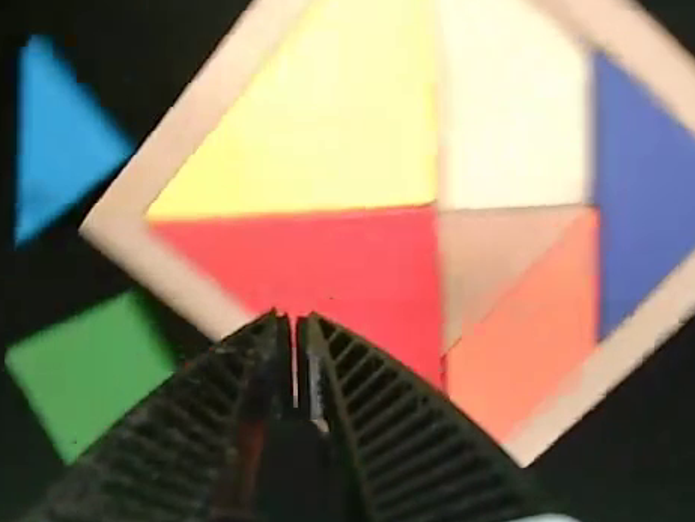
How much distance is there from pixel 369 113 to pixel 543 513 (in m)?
0.10

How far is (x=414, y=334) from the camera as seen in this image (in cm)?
16.5

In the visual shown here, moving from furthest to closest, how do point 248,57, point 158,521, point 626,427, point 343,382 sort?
point 626,427 → point 248,57 → point 343,382 → point 158,521

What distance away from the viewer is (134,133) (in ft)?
0.53

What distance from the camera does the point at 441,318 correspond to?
0.17 metres

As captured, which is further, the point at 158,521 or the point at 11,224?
the point at 11,224

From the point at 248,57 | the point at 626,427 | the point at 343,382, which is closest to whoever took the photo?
the point at 343,382

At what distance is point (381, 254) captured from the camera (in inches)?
6.36

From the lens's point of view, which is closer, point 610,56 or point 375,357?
point 375,357

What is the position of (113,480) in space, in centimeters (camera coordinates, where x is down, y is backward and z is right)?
(2.8, -8.8, -3.0)

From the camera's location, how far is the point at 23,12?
15.8 cm

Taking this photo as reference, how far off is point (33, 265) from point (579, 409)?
14.0cm

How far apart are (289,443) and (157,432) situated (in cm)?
8.5

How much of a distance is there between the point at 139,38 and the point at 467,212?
8.8 centimetres

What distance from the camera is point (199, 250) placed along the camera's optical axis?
0.530ft

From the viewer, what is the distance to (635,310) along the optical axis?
0.539ft

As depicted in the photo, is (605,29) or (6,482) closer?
(605,29)

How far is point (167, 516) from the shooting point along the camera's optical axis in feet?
0.27

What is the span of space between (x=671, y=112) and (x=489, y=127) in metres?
0.04

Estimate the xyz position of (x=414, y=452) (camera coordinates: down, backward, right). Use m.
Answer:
(0.026, -0.095, 0.009)

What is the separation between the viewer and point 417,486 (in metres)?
0.09

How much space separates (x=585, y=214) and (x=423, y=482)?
0.317 ft

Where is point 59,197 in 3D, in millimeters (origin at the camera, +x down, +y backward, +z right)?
(-15, -156, -66)
